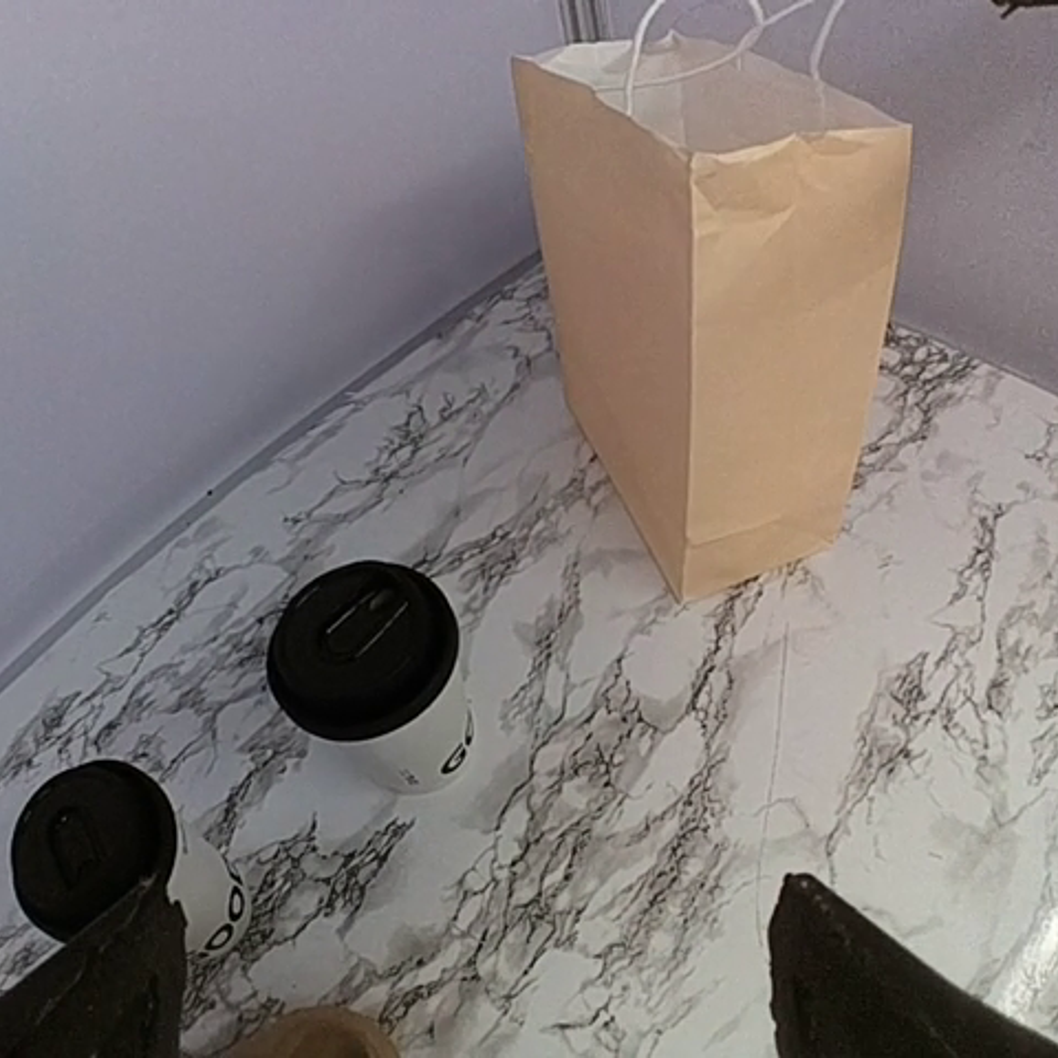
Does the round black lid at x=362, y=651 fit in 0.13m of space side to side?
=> yep
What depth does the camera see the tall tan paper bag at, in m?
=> 0.261
